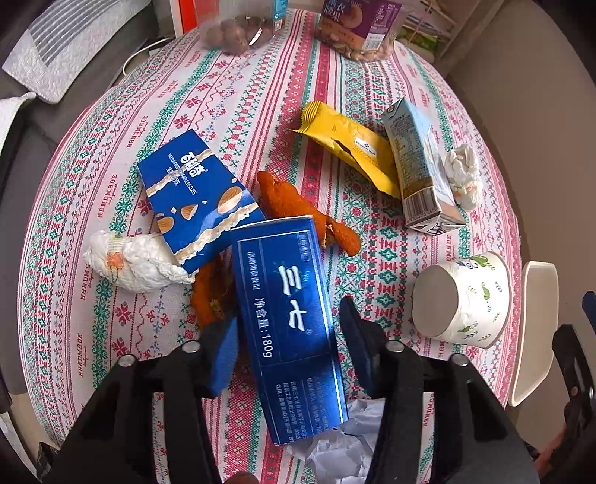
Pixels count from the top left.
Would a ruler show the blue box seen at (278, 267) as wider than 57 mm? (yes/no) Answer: no
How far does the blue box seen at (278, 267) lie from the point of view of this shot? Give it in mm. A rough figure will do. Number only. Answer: 101
